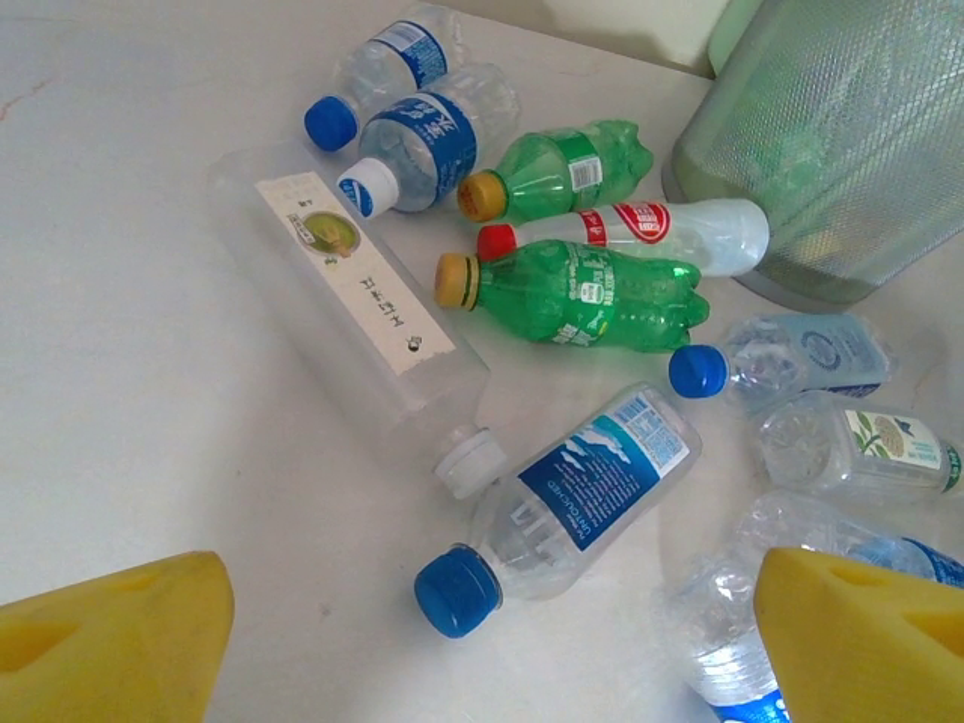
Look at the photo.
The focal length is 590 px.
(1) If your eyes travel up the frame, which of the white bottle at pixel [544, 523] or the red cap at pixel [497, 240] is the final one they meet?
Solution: The red cap.
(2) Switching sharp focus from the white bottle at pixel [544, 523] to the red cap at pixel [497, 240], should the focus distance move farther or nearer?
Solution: Farther.
